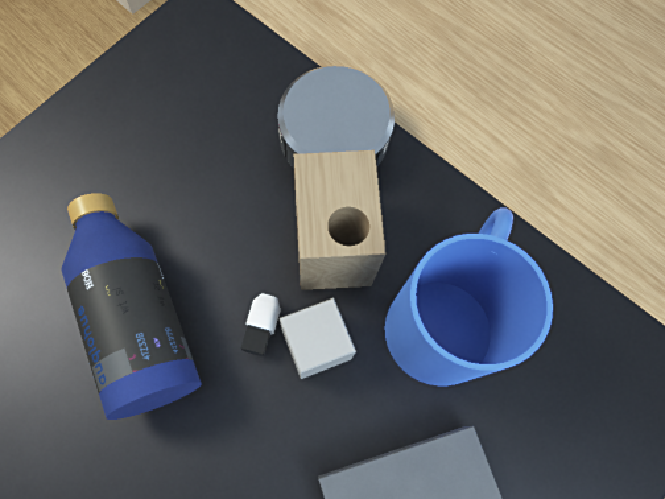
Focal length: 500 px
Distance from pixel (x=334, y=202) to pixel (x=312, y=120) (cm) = 8.7
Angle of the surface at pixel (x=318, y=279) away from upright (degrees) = 0
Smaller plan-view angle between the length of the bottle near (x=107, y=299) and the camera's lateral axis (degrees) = 66
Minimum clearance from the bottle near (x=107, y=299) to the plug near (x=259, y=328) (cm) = 3.2
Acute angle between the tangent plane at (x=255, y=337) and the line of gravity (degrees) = 90
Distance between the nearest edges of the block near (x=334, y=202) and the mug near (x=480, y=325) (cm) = 1.9
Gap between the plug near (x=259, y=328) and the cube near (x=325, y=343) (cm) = 0.4
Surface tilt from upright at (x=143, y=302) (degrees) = 54
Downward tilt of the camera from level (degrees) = 69
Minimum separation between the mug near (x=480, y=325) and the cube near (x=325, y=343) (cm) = 2.8
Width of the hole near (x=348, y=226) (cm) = 2.6
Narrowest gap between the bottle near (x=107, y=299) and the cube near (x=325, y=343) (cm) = 6.0
